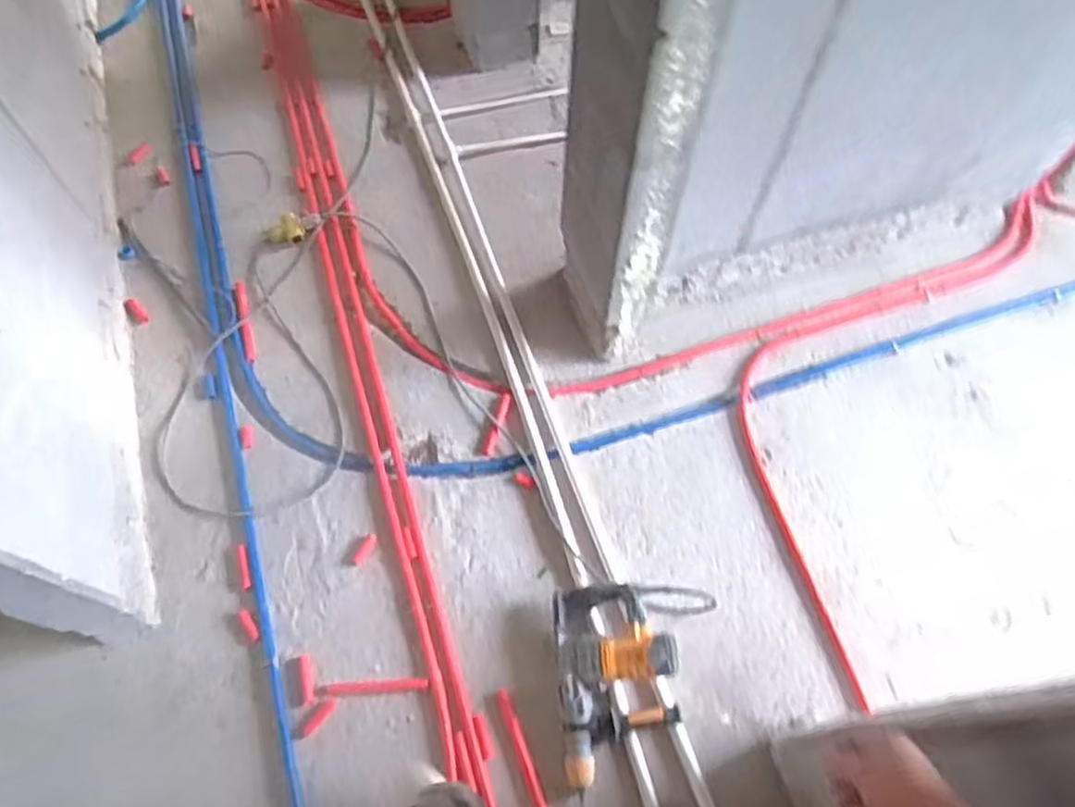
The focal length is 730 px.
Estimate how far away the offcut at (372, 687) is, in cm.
142.1
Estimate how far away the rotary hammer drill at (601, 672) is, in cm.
138.9
